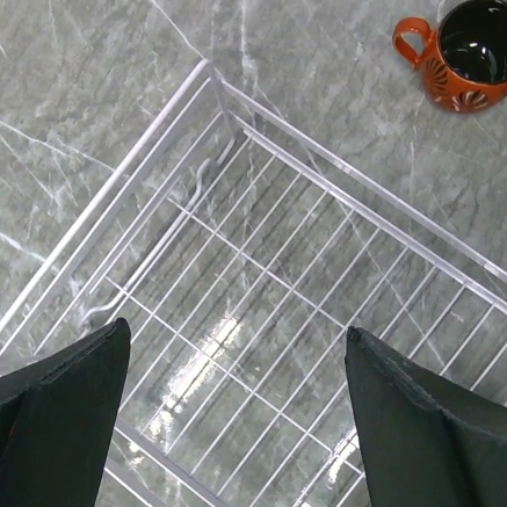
Which half of a mirrored copy of this photo contains the cup, left or right?
=> Left
If the cup switched sides relative to the gripper, would it end up on the camera's left?
=> Yes
